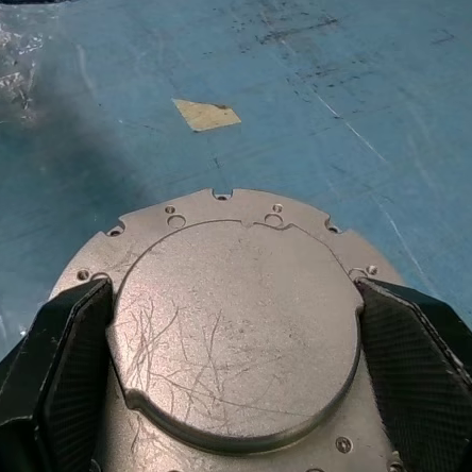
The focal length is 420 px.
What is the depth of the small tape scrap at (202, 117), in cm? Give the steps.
Actual size ~ 2.9 cm
Opposite edges: (181, 114), (240, 123)
Size in pixels = sqrt((240 - 181)**2 + (123 - 114)**2) = 60 px
Distance = focal length * actual size / size in pixels = 420 * 2.9 / 60 = 20.3 cm
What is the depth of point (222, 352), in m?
0.086
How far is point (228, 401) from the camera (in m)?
0.080
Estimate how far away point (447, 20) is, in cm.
24.6
